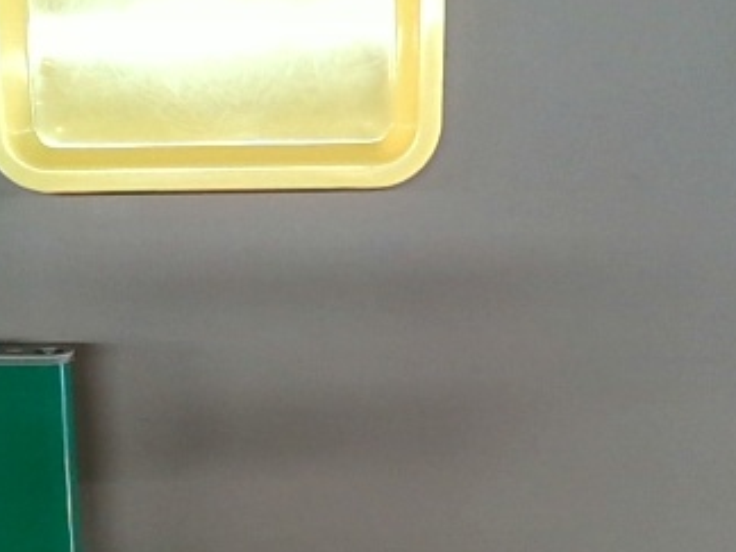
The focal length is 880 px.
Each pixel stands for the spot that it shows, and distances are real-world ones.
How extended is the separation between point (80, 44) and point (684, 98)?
36.2 cm

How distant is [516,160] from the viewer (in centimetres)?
55.1

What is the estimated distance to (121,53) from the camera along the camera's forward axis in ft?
1.70

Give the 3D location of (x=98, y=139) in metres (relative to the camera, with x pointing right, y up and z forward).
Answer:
(-0.163, 0.082, 0.524)

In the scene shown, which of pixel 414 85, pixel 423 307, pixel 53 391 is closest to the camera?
pixel 53 391

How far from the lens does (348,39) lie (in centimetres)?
53.1

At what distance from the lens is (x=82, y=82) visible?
0.52m

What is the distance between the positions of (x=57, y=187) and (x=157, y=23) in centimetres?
11.2

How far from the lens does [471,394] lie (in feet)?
1.87

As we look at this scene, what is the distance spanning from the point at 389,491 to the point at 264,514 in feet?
0.28

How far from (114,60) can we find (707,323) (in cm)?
40.3

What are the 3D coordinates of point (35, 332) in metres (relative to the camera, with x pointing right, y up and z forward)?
(-0.210, -0.036, 0.535)

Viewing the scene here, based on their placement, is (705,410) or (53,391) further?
(705,410)

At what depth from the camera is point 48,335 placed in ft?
1.76

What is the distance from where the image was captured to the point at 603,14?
0.54 m

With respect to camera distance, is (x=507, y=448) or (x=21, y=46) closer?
(x=21, y=46)

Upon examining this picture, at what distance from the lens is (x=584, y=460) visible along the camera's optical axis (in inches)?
23.07

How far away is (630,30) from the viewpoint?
54.7 cm

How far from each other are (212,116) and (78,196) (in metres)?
0.10

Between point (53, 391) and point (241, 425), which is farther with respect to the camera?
point (241, 425)

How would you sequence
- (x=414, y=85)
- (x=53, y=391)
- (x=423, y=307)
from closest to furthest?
(x=53, y=391) < (x=414, y=85) < (x=423, y=307)

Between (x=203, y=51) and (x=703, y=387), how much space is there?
38.0 cm

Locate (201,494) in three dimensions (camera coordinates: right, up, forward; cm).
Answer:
(-11.0, -14.3, 56.2)
